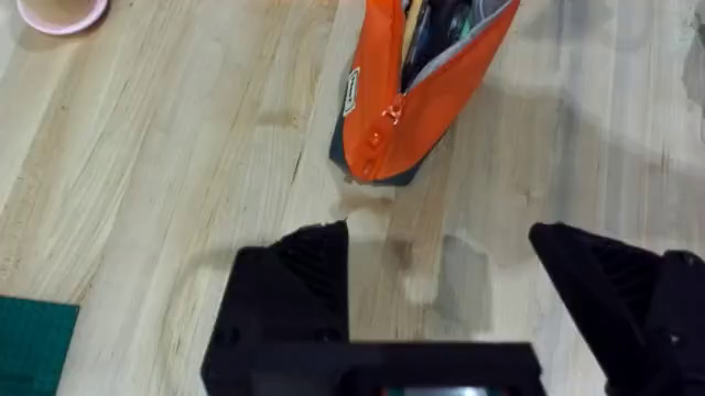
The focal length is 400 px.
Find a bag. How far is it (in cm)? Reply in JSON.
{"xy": [394, 119], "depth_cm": 27.7}
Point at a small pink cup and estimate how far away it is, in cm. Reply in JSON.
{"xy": [60, 17], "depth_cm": 35.8}
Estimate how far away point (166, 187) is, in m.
0.347
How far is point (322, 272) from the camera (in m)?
0.160
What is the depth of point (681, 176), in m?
0.379
